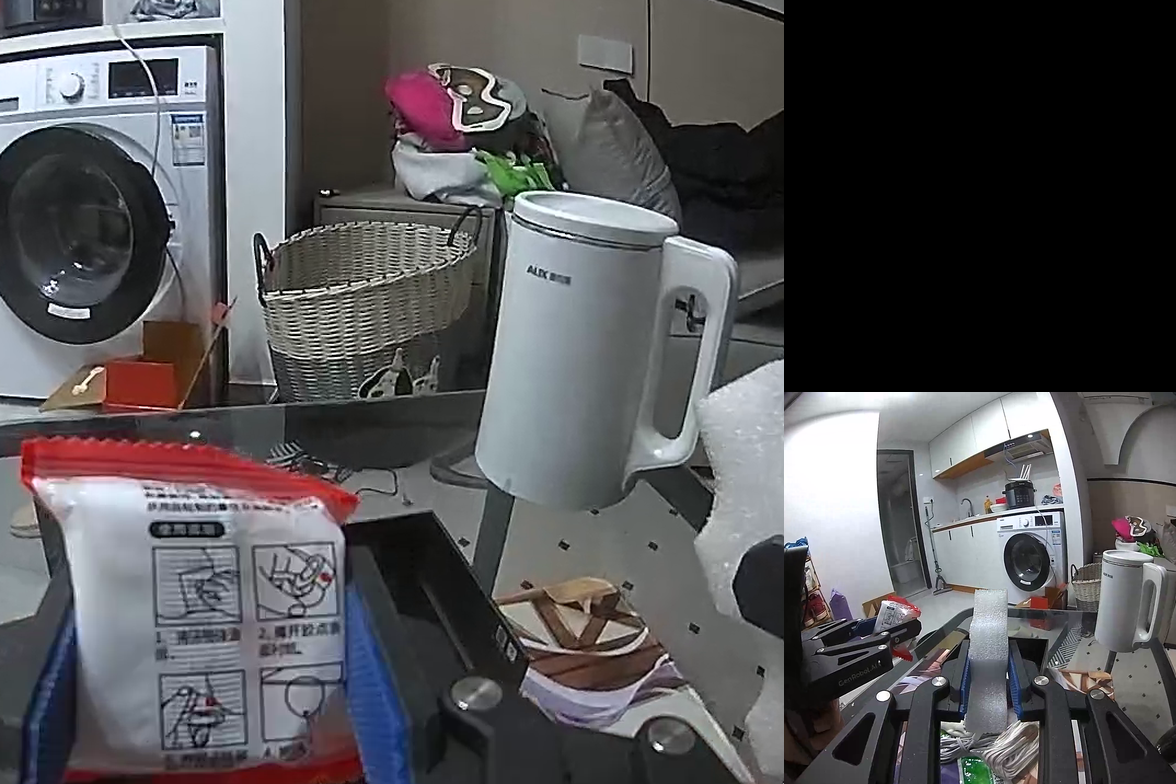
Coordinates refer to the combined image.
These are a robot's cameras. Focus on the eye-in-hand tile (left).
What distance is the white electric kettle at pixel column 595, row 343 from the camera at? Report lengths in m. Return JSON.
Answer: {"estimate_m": 0.5}
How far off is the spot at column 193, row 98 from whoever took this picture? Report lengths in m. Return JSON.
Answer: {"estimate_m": 1.2}
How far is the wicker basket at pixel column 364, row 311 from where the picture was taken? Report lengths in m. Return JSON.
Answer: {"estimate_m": 1.2}
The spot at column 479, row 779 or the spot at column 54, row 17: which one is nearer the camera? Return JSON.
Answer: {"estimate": "spot at column 479, row 779"}
